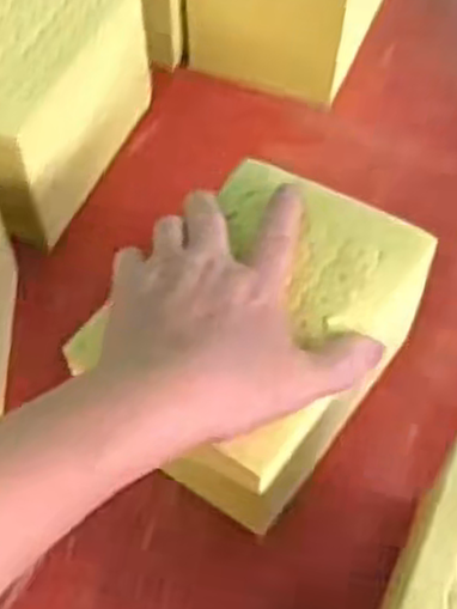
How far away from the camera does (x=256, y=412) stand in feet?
1.310

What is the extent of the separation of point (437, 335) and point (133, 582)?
24.7 centimetres

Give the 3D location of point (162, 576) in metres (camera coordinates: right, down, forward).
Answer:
(-0.036, 0.144, 0.476)

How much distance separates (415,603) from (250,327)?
13.6 cm

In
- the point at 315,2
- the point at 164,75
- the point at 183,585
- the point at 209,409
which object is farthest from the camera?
the point at 164,75

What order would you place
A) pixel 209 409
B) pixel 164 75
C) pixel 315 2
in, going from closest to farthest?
pixel 209 409
pixel 315 2
pixel 164 75

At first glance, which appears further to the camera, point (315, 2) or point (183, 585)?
point (315, 2)

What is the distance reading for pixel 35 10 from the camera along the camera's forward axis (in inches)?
22.79

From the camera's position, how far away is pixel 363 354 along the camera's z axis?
440 mm

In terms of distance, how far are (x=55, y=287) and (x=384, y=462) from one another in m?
0.235

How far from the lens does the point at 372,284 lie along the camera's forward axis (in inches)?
18.10

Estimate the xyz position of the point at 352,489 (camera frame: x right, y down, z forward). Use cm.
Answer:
(6.7, 10.2, 50.3)

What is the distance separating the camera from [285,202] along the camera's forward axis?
493 mm

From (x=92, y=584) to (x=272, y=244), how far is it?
200 mm

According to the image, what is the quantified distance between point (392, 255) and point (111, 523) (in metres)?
0.207

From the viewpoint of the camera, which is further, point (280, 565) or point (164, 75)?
point (164, 75)

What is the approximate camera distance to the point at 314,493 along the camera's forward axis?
50.5cm

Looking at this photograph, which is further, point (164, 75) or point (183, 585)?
point (164, 75)

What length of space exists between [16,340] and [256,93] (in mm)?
277

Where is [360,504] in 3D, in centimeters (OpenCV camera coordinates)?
(7.1, 10.9, 49.8)

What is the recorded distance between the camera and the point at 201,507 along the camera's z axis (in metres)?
0.500

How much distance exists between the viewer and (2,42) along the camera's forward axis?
56.1cm

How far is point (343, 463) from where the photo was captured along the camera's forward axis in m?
0.515
